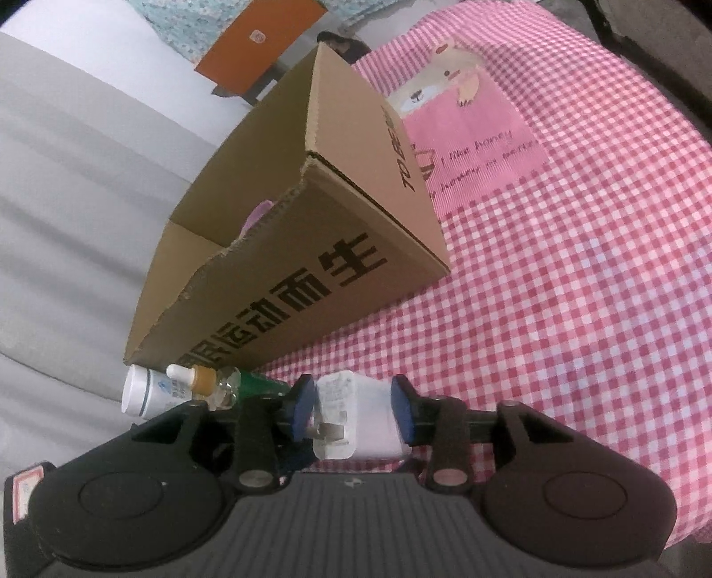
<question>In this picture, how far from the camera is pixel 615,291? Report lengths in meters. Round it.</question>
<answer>It's about 0.11 meters away.</answer>
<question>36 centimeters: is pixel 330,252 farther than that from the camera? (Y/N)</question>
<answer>N</answer>
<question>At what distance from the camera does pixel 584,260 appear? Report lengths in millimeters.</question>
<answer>I'd say 130 millimeters.</answer>
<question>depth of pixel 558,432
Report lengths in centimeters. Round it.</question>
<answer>About 7 centimeters from the camera.</answer>
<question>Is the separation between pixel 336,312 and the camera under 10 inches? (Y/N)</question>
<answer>Y</answer>
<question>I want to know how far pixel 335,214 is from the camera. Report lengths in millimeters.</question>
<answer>Around 138 millimeters.</answer>
